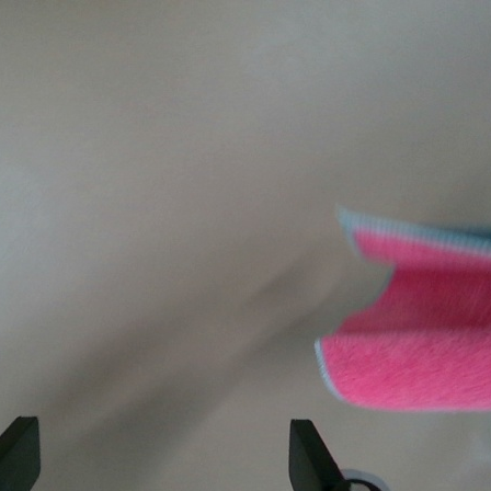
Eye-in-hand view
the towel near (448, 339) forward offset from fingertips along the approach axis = 3.9 inches
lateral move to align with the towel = Right by 6.6 inches
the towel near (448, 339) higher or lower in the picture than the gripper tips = Higher
